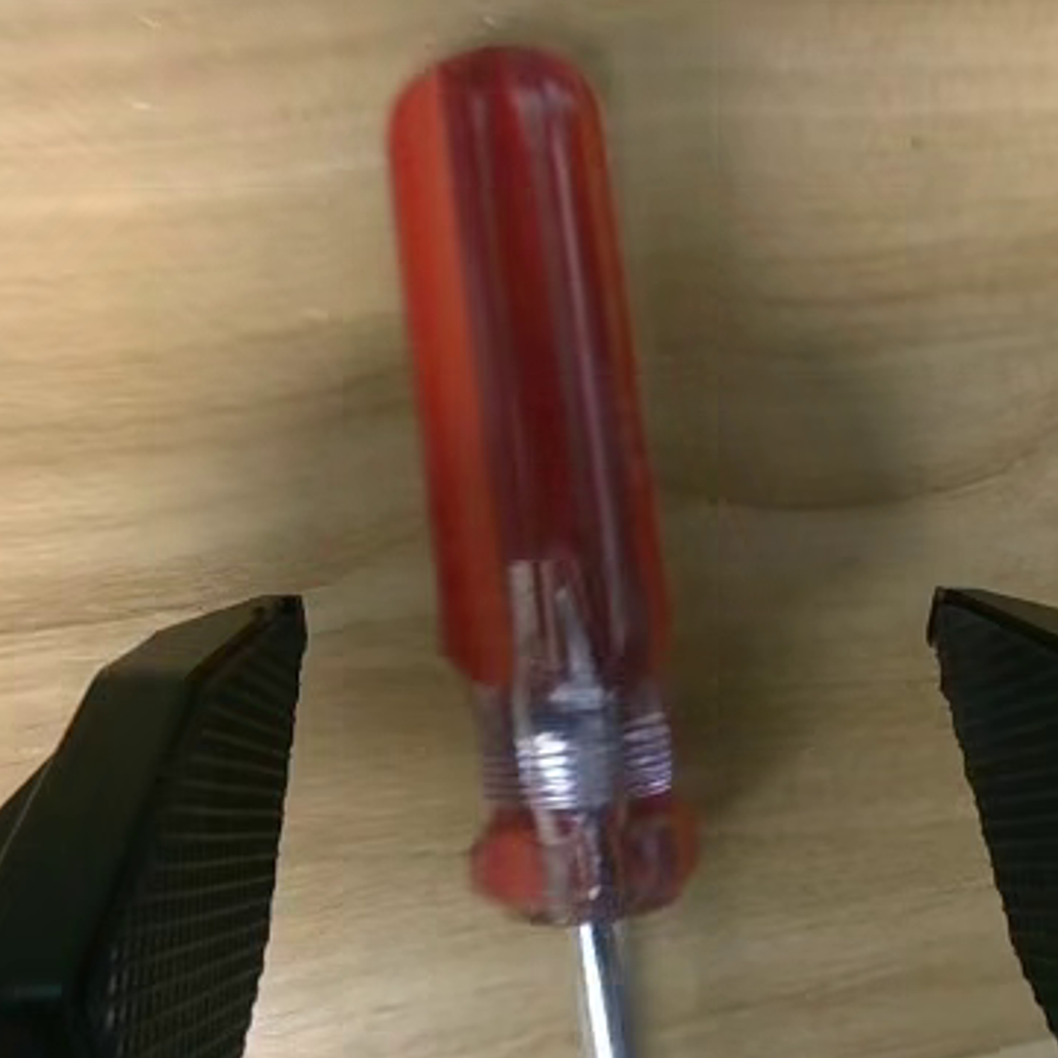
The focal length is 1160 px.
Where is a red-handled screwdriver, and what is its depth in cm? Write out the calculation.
Position in the image: (540, 487)
Endpoints: (444, 647), (665, 621)
Span in pixels = sqrt((665 - 444)**2 + (647 - 621)**2) = 223 px
True span ~ 2.2 cm
Depth = focal length * true span / span in pixels = 1160 * 2.2 / 223 = 11.4 cm
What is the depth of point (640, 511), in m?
0.12
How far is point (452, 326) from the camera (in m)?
0.12
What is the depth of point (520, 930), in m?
0.12
